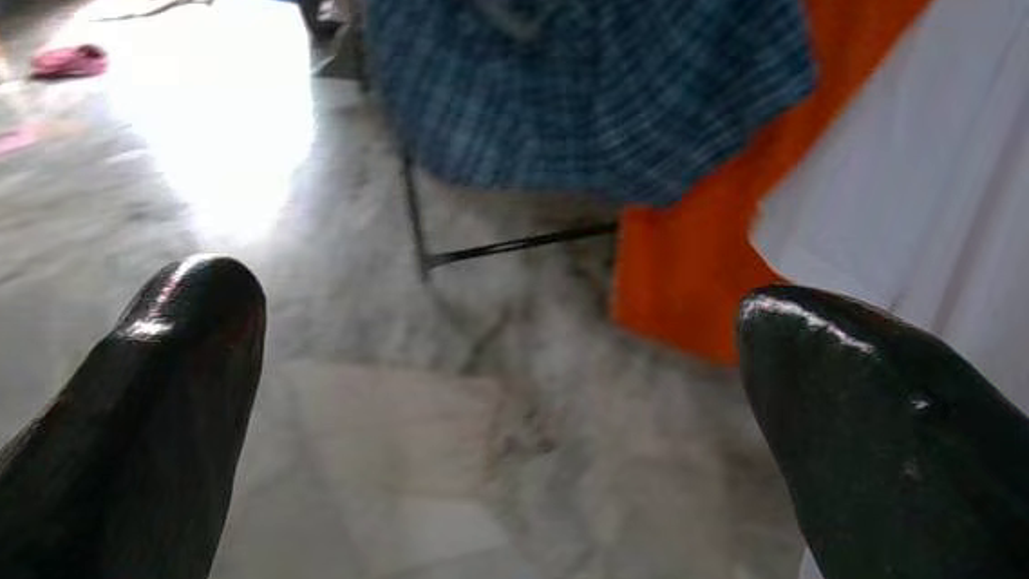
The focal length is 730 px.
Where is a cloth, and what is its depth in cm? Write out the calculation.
Position in the image: (601, 40)
Opposite edges: (368, 14), (800, 14)
Size in pixels = 800 - 368 = 432 px
Real size ≈ 39.1 cm
Depth = focal length × real size / size in pixels = 730 × 39.1 / 432 = 66.1 cm
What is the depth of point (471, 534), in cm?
85.4
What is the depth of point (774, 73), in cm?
59.4
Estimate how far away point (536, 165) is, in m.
0.718
